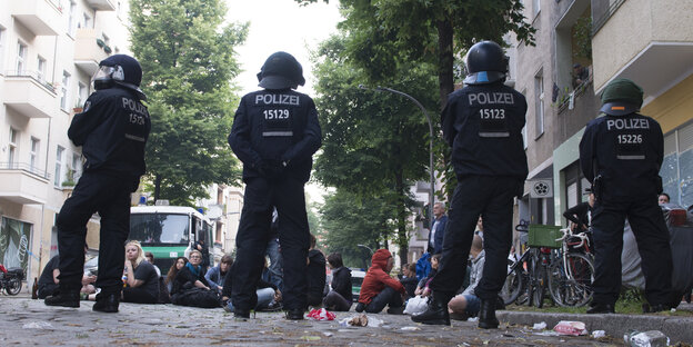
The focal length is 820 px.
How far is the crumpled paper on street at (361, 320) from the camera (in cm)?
602.7
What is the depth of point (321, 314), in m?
6.781
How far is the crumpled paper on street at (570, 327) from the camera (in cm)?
611.7
